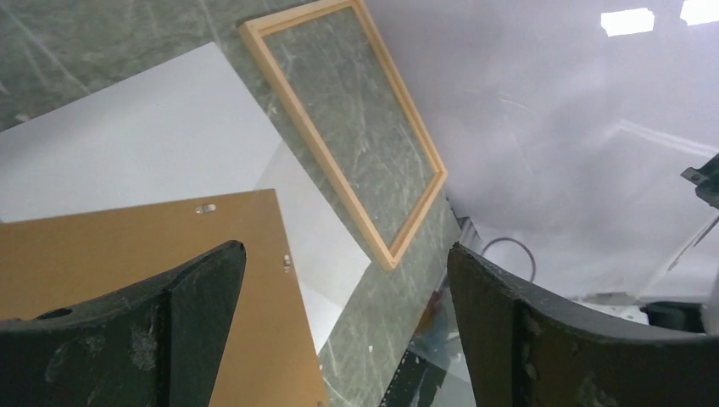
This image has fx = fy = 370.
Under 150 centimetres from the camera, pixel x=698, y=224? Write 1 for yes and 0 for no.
1
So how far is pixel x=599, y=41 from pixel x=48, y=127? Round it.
approx. 78 centimetres
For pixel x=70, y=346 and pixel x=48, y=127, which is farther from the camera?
pixel x=48, y=127
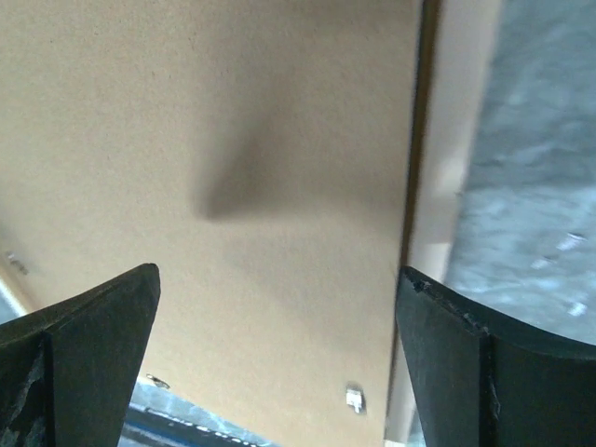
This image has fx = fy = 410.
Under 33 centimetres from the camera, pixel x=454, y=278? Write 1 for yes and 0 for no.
1
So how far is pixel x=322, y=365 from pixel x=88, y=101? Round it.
approx. 20 centimetres
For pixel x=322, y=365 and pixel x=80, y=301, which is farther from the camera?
pixel x=322, y=365
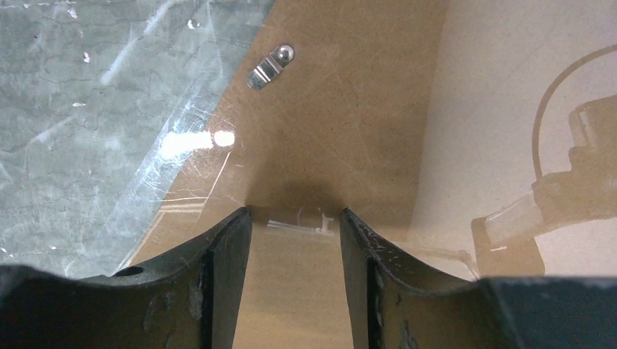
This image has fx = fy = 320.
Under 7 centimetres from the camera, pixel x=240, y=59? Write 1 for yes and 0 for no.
0
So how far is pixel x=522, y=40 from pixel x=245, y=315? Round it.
approx. 19 centimetres
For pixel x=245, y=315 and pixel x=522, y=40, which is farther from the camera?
pixel x=245, y=315
